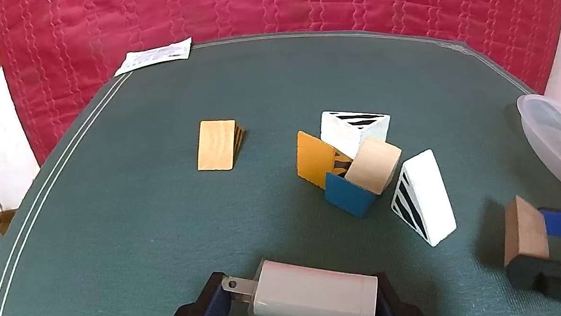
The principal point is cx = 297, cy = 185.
x, y, z in cm of the white plug-in charger relative to the camera (x forward, y right, z down)?
Answer: (9.4, -0.5, 3.2)
